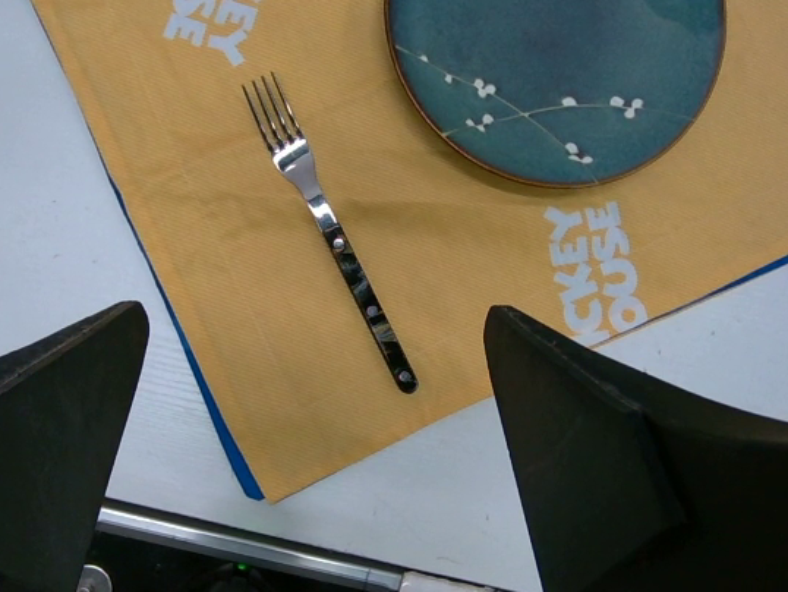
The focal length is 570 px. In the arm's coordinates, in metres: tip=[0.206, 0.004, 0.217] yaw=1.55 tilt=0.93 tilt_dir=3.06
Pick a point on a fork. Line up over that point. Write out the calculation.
Fork: pixel (347, 265)
Spot straight below the gripper: (301, 291)
Error right in the picture ≈ 0.028 m
Error up in the picture ≈ 0.016 m
Picture right, in the arm's axes = (cos(yaw), sin(yaw)) = (cos(1.55), sin(1.55)) = (0.021, 1.000)
Picture up, in the arm's axes = (-sin(yaw), cos(yaw)) = (-1.000, 0.021)
Move = error right × picture right + error up × picture up = 0.028 × (0.021, 1.000) + 0.016 × (-1.000, 0.021) = (-0.015, 0.028) m
New position = tip + move = (0.206, 0.004) + (-0.015, 0.028) = (0.191, 0.032) m
Distance to move = √((-0.015)² + 0.028²) = 0.032 m
Lined up before moving (within 0.02 m)? 0.032 ≥ 0.02, so no
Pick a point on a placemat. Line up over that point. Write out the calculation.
Placemat: pixel (167, 180)
Spot straight below the gripper: (301, 291)
Error right in the picture ≈ -0.082 m
Error up in the picture ≈ 0.067 m
Picture right, in the arm's axes = (cos(yaw), sin(yaw)) = (cos(1.55), sin(1.55)) = (0.021, 1.000)
Picture up, in the arm's axes = (-sin(yaw), cos(yaw)) = (-1.000, 0.021)
Move = error right × picture right + error up × picture up = -0.082 × (0.021, 1.000) + 0.067 × (-1.000, 0.021) = (-0.069, -0.081) m
New position = tip + move = (0.206, 0.004) + (-0.069, -0.081) = (0.137, -0.077) m
Distance to move = √((-0.069)² + (-0.081)²) = 0.106 m
Lined up before moving (within 0.02 m)? 0.106 ≥ 0.02, so no
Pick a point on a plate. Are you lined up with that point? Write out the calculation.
Plate: pixel (557, 28)
Spot straight below the gripper: (301, 291)
Error right in the picture ≈ 0.163 m
Error up in the picture ≈ 0.167 m
Picture right, in the arm's axes = (cos(yaw), sin(yaw)) = (cos(1.55), sin(1.55)) = (0.021, 1.000)
Picture up, in the arm's axes = (-sin(yaw), cos(yaw)) = (-1.000, 0.021)
Move = error right × picture right + error up × picture up = 0.163 × (0.021, 1.000) + 0.167 × (-1.000, 0.021) = (-0.164, 0.167) m
New position = tip + move = (0.206, 0.004) + (-0.164, 0.167) = (0.042, 0.171) m
Distance to move = √((-0.164)² + 0.167²) = 0.234 m
Lined up (within 0.02 m)? 0.234 ≥ 0.02, so no
